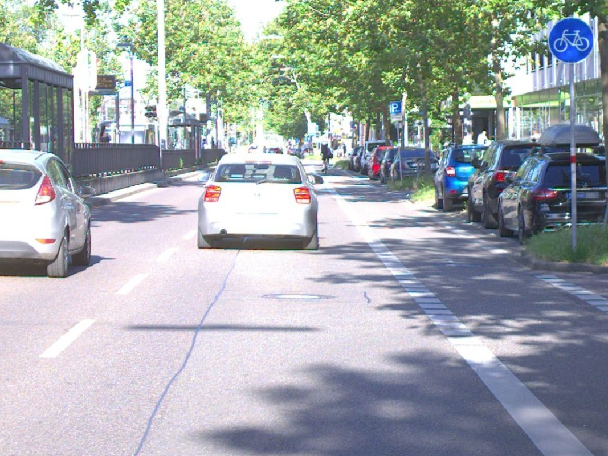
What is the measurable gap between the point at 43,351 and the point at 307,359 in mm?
1905

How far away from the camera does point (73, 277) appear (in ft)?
69.6

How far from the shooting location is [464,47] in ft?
159

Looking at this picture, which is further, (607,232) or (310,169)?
(310,169)

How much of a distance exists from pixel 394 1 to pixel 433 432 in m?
34.3

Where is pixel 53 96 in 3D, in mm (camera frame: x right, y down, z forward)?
(-5387, -2806, 41935)

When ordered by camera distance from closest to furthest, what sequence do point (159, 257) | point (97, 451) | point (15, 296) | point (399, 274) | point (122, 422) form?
point (97, 451) → point (122, 422) → point (15, 296) → point (399, 274) → point (159, 257)

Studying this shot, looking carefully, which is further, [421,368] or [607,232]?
[607,232]

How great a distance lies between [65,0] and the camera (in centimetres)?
5975

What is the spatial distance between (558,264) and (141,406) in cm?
1416

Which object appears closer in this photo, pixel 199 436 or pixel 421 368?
pixel 199 436

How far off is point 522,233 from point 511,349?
58.2 ft

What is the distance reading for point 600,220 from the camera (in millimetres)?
26206

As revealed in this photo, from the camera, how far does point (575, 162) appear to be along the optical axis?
29782 mm

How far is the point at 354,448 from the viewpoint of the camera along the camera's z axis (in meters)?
9.96

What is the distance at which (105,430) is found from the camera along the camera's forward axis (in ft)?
34.4

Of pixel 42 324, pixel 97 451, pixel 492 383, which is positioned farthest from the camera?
pixel 42 324

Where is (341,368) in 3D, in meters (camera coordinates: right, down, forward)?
(0.25, 0.95, 13.28)

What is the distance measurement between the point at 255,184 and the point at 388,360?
539 inches

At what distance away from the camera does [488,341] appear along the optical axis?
15379 mm

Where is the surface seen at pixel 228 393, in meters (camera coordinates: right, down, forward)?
(-0.46, 1.00, 11.96)

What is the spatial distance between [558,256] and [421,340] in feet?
32.1

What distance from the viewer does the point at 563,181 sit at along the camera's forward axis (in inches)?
1180
